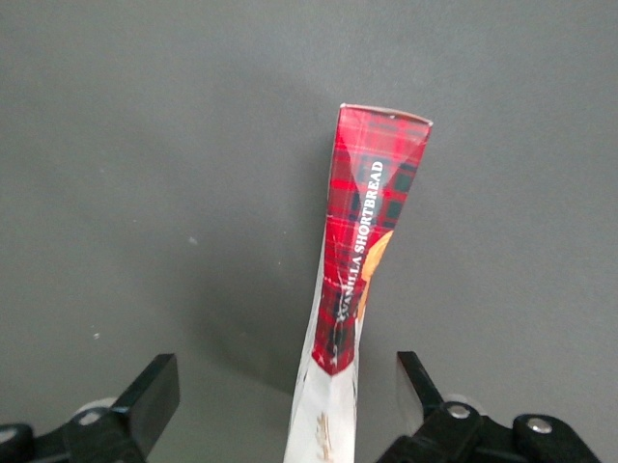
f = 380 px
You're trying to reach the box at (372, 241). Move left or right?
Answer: right
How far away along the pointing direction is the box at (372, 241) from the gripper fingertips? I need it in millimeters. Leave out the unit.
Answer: 13
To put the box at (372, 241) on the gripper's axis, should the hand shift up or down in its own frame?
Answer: up
